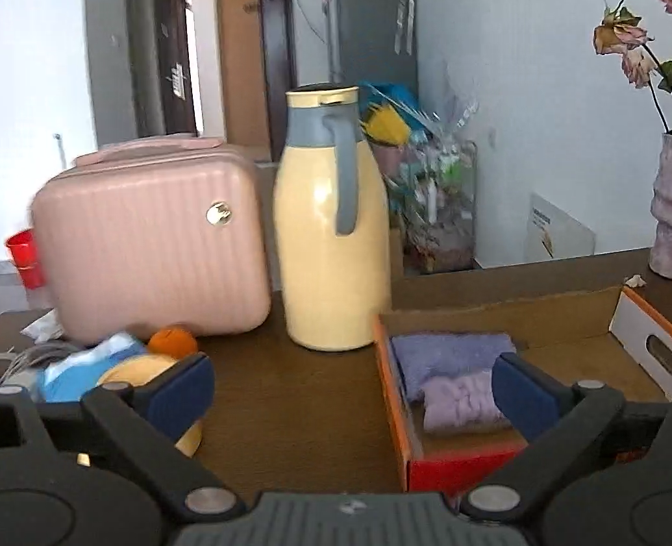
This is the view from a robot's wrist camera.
Operator: What's the distance to the cream-yellow thermos jug at [329, 260] from the camera position in cm? Roughly is fine. Reply in plain English.
Robot: Measured from the camera, the cream-yellow thermos jug at [329, 260] is 55 cm away.
Operator: Estimate depth: the surface at [598, 216]. Give it in cm. Roughly is fine. Reply in plain English.
Robot: Along the camera's viewing axis, the surface at [598, 216] is 126 cm out.
Operator: What distance is the pink suitcase at [150, 247] from the camera at in cm? Roughly is fine. Reply in plain English.
Robot: The range from the camera to the pink suitcase at [150, 247] is 56 cm.
